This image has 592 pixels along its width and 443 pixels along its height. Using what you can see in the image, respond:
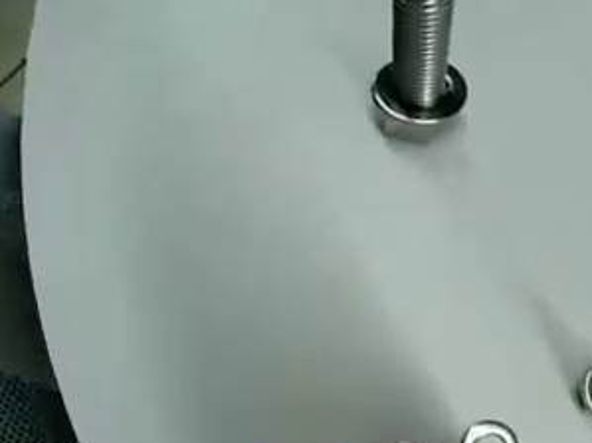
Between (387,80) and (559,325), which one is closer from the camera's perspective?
(559,325)

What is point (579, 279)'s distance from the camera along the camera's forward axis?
123mm

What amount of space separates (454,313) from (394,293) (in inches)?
0.83

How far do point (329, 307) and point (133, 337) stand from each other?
0.079 metres

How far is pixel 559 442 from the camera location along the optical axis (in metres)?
0.102

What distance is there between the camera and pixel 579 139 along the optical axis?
0.477ft

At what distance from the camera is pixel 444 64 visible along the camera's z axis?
132 millimetres

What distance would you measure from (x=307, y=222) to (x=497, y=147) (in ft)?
0.264

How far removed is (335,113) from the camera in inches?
6.80

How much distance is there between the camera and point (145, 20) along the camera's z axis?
0.800 feet

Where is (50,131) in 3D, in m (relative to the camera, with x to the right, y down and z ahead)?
(-0.151, -0.059, 0.220)

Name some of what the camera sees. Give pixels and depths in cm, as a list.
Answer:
- worktop [230,264]: 15.4 cm

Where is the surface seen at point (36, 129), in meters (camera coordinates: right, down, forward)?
(-0.168, -0.063, 0.227)

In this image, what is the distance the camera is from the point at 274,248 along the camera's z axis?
153mm

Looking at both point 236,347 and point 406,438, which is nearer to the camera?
point 406,438

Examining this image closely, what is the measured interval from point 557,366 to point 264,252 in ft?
0.364

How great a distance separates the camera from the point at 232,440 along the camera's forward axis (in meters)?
0.128

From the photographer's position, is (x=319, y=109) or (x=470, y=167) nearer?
(x=470, y=167)
